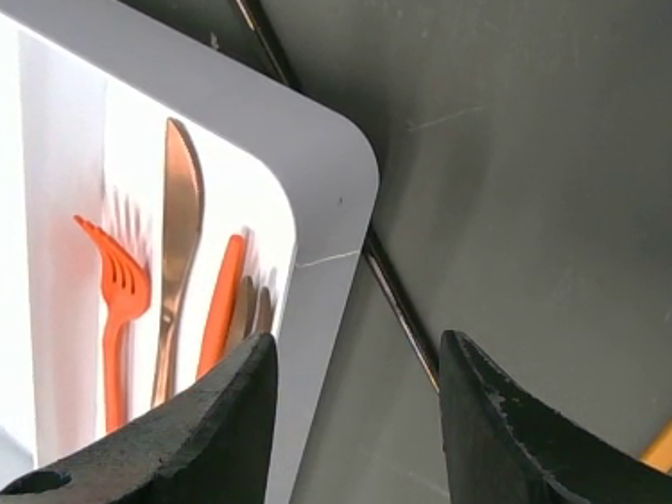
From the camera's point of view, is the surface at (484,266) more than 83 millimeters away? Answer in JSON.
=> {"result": true}
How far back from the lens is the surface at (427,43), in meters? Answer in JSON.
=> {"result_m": 0.163}
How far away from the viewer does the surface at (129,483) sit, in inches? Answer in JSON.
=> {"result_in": 2.9}
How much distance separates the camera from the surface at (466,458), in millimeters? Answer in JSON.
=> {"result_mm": 108}
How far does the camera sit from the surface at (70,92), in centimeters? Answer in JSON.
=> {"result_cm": 20.2}
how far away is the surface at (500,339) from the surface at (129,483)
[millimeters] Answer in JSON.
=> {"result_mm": 128}
